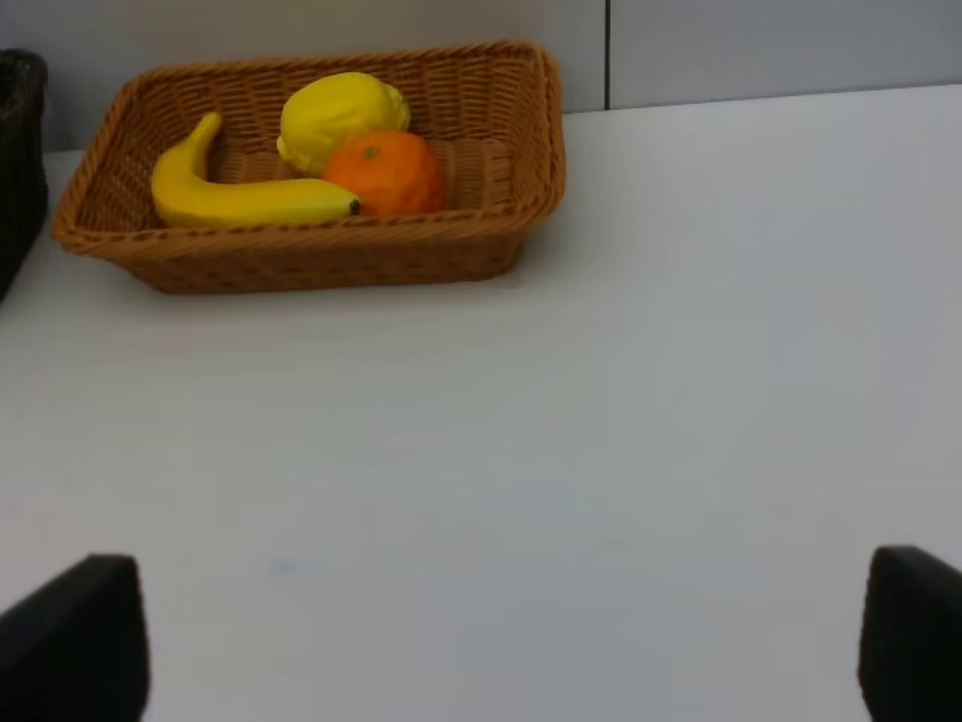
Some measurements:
Q: How far away from the viewer does the orange-tan basket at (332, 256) sit? Roughly is fine.
A: Somewhere near 0.53 m.
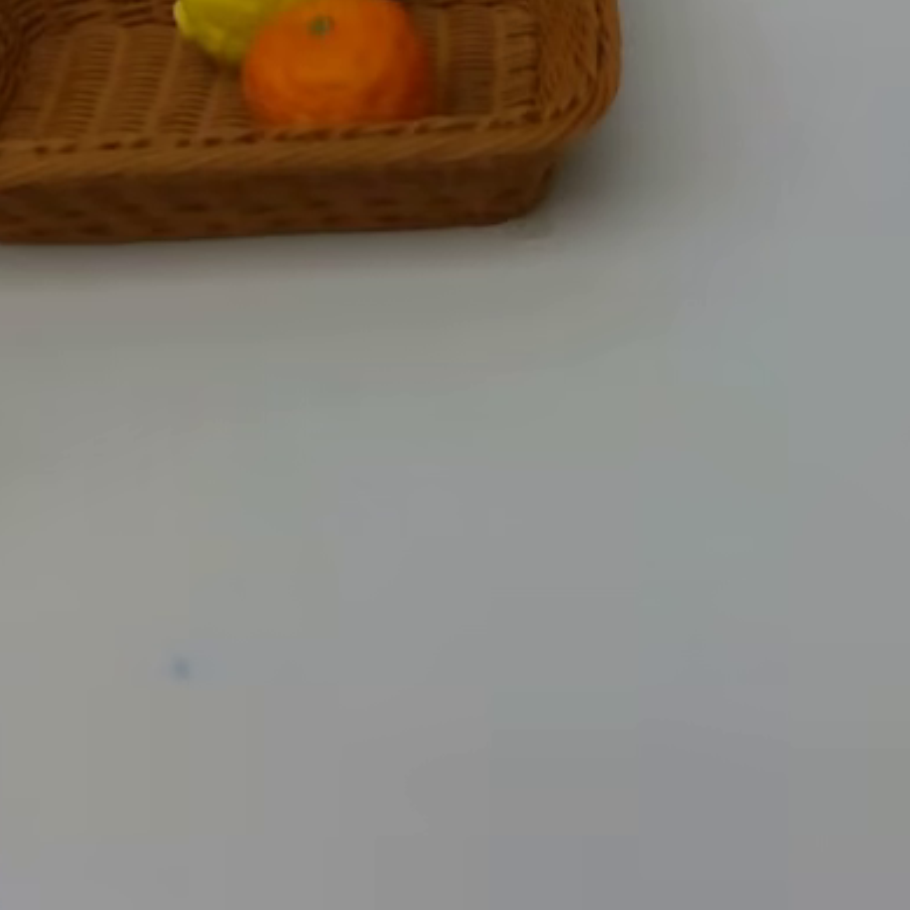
Q: How far away from the viewer does the tan basket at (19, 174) sit? Roughly is fine.
A: Somewhere near 0.51 m.
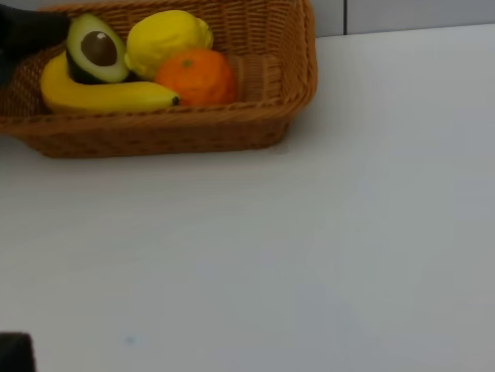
Q: How far away from the viewer does the tan basket at (151, 128) sit? Roughly is fine.
A: Somewhere near 0.50 m.
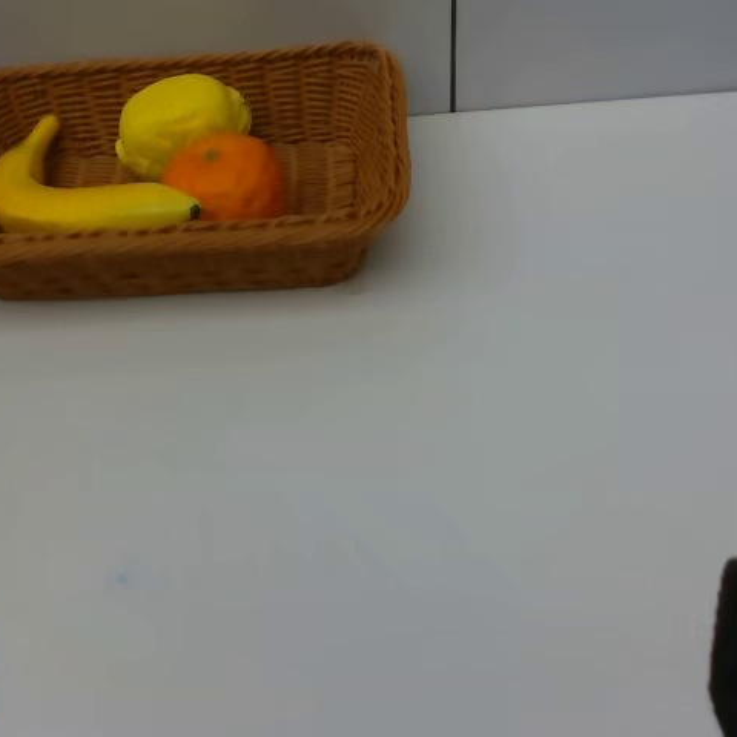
Q: How far away from the viewer does the tan basket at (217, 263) sit? Roughly is fine.
A: Somewhere near 0.53 m.
